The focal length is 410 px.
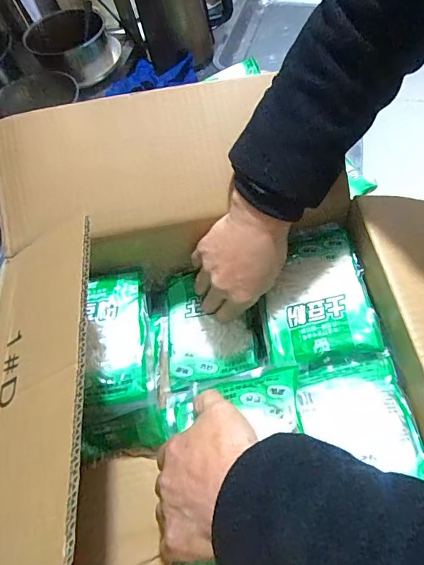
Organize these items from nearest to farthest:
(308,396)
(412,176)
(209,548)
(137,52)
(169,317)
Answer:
(209,548) → (308,396) → (169,317) → (137,52) → (412,176)

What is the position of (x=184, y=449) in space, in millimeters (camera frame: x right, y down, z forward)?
(-19, 139, 385)

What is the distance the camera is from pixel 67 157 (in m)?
0.455

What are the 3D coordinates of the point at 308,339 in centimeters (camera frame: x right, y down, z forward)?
(10.5, 5.5, 43.2)

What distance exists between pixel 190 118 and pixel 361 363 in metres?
0.320

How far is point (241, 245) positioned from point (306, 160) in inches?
4.14

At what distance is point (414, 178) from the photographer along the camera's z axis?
1.496 m

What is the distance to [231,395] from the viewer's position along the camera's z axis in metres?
0.441

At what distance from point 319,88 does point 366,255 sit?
7.92 inches

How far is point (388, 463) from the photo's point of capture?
368 millimetres

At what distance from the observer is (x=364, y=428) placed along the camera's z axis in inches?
15.27

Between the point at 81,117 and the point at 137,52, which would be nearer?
the point at 81,117

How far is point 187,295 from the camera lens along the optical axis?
21.54 inches

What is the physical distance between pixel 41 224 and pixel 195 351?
0.231 m

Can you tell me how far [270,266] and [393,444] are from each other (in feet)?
0.636

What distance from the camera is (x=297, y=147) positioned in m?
0.347

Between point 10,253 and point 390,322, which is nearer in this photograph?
point 390,322

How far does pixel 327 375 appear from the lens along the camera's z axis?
41.8 cm

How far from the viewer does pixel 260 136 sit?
0.373m

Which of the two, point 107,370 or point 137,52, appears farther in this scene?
point 137,52

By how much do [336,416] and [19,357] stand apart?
29.1 centimetres

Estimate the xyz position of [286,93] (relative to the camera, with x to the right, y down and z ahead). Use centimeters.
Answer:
(7.2, -18.0, 35.3)

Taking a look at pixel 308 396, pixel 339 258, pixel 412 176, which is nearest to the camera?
pixel 308 396
